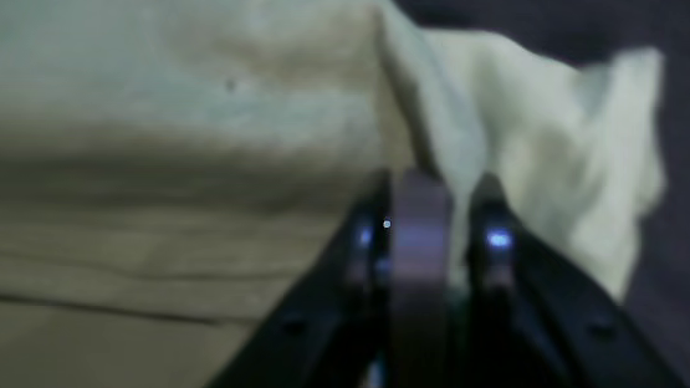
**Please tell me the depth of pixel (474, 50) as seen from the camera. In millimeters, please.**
Somewhere near 155 mm.

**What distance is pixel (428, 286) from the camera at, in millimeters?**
The camera is 89 mm from pixel (428, 286).

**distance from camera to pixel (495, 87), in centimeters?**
Around 15.2 cm.

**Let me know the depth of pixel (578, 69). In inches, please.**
Pixel (578, 69) sits about 6.3 in away.

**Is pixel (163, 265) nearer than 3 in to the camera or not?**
no

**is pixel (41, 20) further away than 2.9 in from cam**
yes

